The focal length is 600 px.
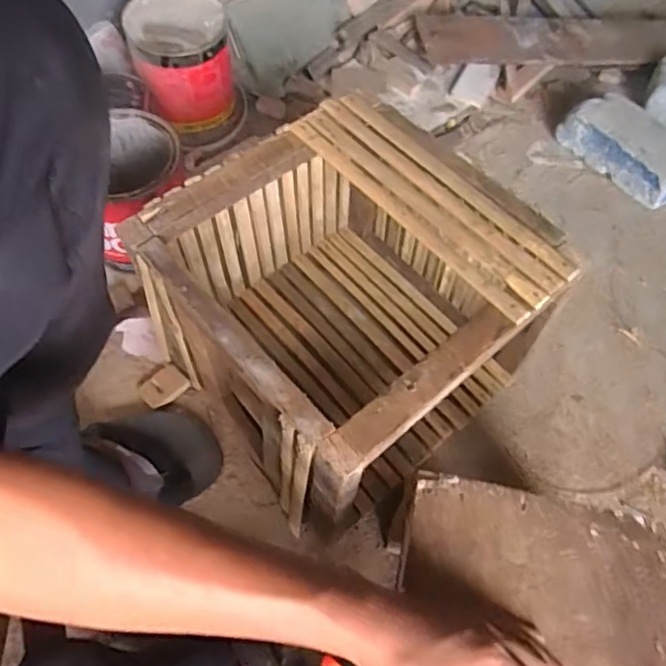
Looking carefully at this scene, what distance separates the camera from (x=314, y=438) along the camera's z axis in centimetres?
46.2

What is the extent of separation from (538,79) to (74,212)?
977mm

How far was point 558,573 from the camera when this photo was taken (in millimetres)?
467

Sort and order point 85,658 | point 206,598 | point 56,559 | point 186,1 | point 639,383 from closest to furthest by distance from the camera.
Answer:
point 56,559 → point 206,598 → point 85,658 → point 639,383 → point 186,1

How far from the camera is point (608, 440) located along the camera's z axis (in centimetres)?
74.8

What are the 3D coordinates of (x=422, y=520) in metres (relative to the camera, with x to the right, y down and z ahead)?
(0.072, 0.148, 0.481)

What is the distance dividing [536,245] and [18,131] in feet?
1.43

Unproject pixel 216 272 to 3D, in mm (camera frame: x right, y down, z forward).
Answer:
(-139, -73, 708)

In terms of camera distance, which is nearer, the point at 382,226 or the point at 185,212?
the point at 185,212

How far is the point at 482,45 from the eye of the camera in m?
1.06

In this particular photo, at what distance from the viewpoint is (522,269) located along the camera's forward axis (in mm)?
541

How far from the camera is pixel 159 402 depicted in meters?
0.74

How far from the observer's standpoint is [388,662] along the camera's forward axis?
37.3 cm

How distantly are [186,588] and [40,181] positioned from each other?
23.0cm

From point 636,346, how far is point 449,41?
0.63 meters

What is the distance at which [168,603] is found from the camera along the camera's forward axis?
1.090 feet

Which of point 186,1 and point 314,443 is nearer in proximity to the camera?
point 314,443

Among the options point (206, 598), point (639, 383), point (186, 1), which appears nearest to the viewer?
point (206, 598)

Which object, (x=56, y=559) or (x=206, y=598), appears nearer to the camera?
(x=56, y=559)

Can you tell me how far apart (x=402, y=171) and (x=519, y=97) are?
0.58 m

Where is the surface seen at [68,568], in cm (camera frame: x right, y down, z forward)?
(-13.2, 11.7, 30.4)

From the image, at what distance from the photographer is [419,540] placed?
1.557 feet

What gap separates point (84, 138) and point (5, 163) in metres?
0.05
